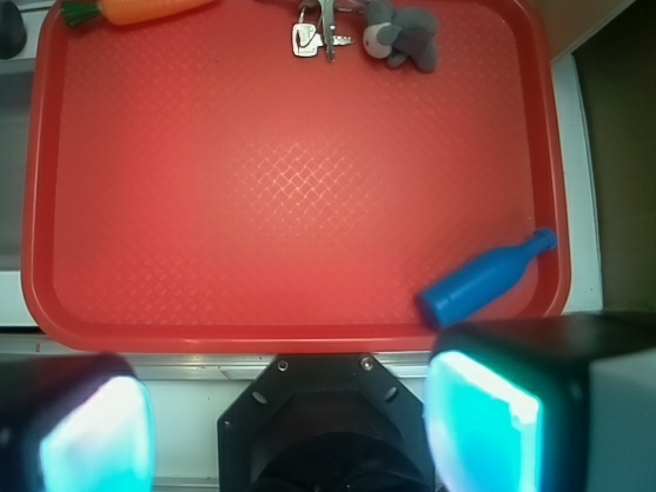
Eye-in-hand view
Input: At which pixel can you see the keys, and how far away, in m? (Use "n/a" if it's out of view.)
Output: (x=318, y=20), 0.319 m
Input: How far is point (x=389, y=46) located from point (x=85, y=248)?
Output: 0.291 m.
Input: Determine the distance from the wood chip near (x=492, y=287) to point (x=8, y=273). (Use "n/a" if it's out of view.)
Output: n/a
